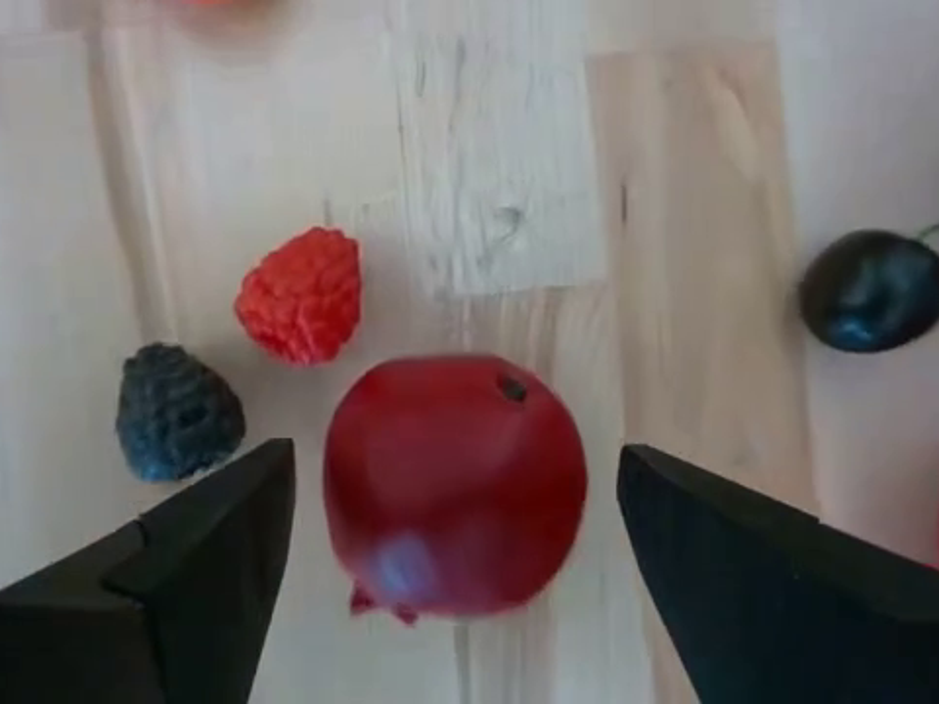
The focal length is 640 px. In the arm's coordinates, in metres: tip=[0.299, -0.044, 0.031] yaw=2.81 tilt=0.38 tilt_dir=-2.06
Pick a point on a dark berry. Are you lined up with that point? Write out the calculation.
Dark berry: at (178, 409)
Spot straight below the gripper: (461, 468)
Offset right in the picture ≈ -0.051 m
Offset up in the picture ≈ 0.010 m
Picture right, in the arm's axes = (cos(yaw), sin(yaw)) = (cos(2.81), sin(2.81)) = (-0.946, 0.326)
Picture up, in the arm's axes = (-sin(yaw), cos(yaw)) = (-0.326, -0.946)
Move = offset right × picture right + offset up × picture up = -0.051 × (-0.946, 0.326) + 0.010 × (-0.326, -0.946) = (0.045, -0.026) m
New position = tip + move = (0.299, -0.044) + (0.045, -0.026) = (0.344, -0.070) m
Distance to move = √(0.045² + (-0.026)²) = 0.052 m
Lined up (within 0.02 m)? 0.052 ≥ 0.02, so no
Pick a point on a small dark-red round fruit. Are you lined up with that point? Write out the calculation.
Small dark-red round fruit: at (454, 485)
Spot straight below the gripper: (461, 468)
Offset right in the picture ≈ -0.004 m
Offset up in the picture ≈ 0.000 m
Picture right, in the arm's axes = (cos(yaw), sin(yaw)) = (cos(2.81), sin(2.81)) = (-0.946, 0.326)
Picture up, in the arm's axes = (-sin(yaw), cos(yaw)) = (-0.326, -0.946)
Move = offset right × picture right + offset up × picture up = -0.004 × (-0.946, 0.326) + 0.000 × (-0.326, -0.946) = (0.004, -0.001) m
New position = tip + move = (0.299, -0.044) + (0.004, -0.001) = (0.303, -0.045) m
Distance to move = √(0.004² + (-0.001)²) = 0.004 m
Lined up (within 0.02 m)? 0.004 < 0.02, so yes
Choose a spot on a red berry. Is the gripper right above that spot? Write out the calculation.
Red berry: at (300, 294)
Spot straight below the gripper: (461, 468)
Offset right in the picture ≈ -0.029 m
Offset up in the picture ≈ 0.031 m
Picture right, in the arm's axes = (cos(yaw), sin(yaw)) = (cos(2.81), sin(2.81)) = (-0.946, 0.326)
Picture up, in the arm's axes = (-sin(yaw), cos(yaw)) = (-0.326, -0.946)
Move = offset right × picture right + offset up × picture up = -0.029 × (-0.946, 0.326) + 0.031 × (-0.326, -0.946) = (0.017, -0.039) m
New position = tip + move = (0.299, -0.044) + (0.017, -0.039) = (0.316, -0.083) m
Distance to move = √(0.017² + (-0.039)²) = 0.043 m
Lined up (within 0.02 m)? 0.043 ≥ 0.02, so no
